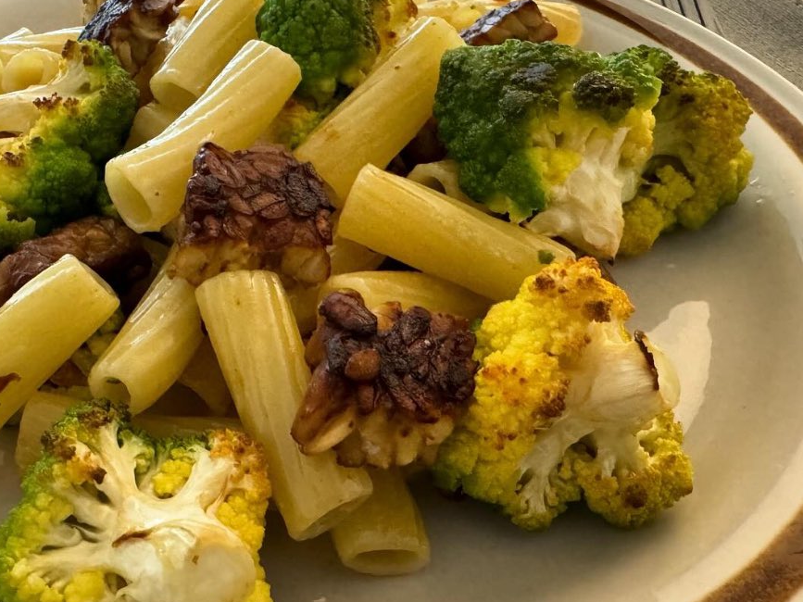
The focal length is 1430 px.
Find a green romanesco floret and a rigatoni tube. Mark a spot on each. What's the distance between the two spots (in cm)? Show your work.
Green romanesco floret: at (138, 537), depth ≈ 24.3 cm
Rigatoni tube: at (276, 396), depth ≈ 26.2 cm
Difference in the image plane ≈ 3.2 cm
Depth difference = 26.2 − 24.3 = 1.9 cm
Total distance = √(difference in the image plane² + depth difference²) = √(3.2² + 1.9²) = 3.7 cm
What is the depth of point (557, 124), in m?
0.286
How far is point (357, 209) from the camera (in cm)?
27.8
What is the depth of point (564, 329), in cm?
26.1
